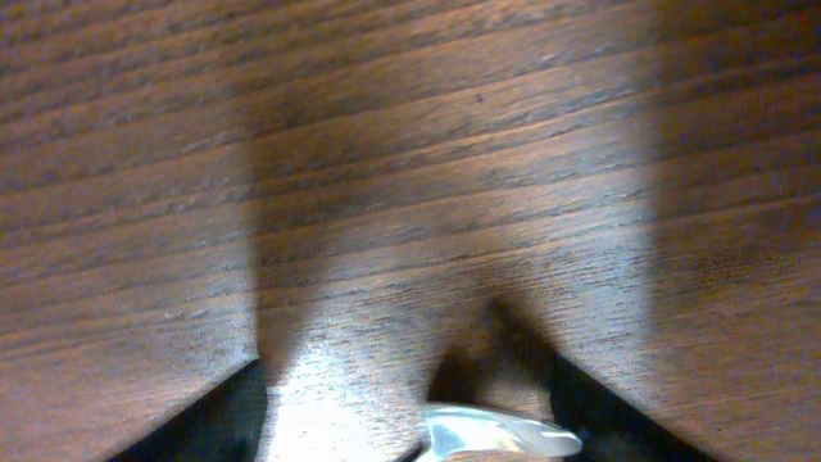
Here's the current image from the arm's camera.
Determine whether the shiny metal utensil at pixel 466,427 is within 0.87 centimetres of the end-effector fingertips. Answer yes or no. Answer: no
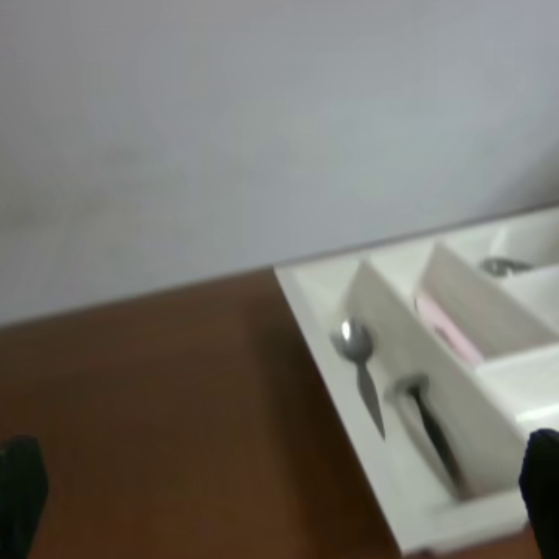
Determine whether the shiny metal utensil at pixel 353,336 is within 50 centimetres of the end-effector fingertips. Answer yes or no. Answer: yes
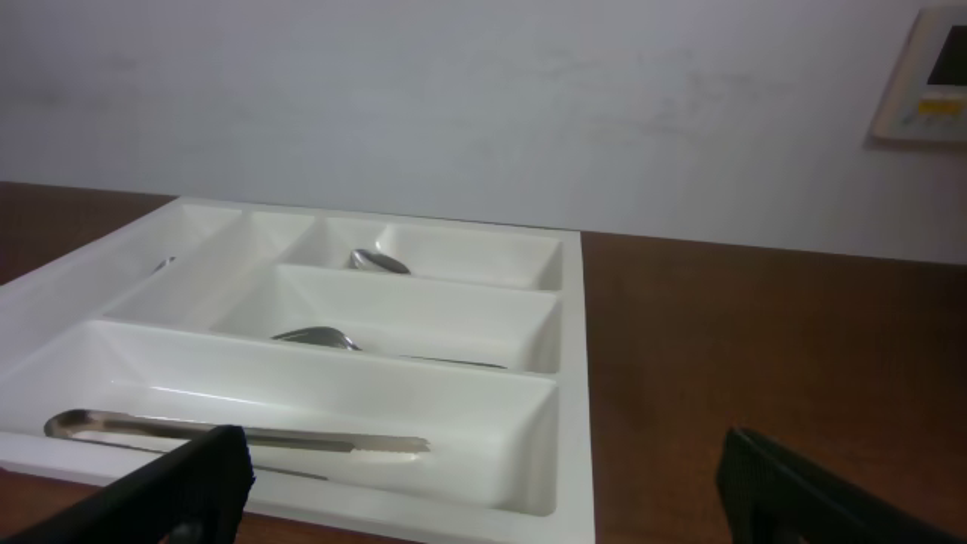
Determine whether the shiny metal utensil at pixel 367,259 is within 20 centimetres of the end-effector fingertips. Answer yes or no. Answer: no
